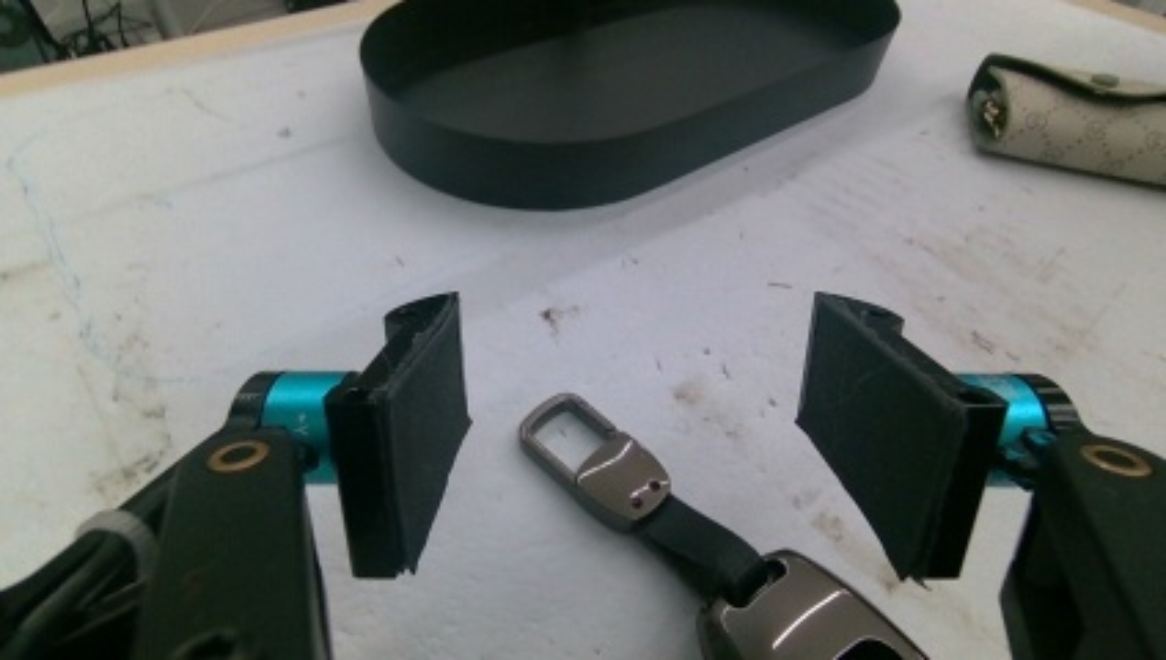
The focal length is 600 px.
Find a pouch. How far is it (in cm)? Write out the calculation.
Pixel: (1062, 116)
Opposite edges: (1061, 167), (1079, 73)
Size in pixels = sqrt((1079 - 1061)^2 + (167 - 73)^2) = 96 px
Actual size: about 4.0 cm
Distance = focal length * actual size / size in pixels = 600 * 4.0 / 96 = 25.0 cm
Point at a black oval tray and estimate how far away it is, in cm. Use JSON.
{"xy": [551, 103], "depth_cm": 28.5}
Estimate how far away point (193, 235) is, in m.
0.211
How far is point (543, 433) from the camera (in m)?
0.166
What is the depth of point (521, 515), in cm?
15.0
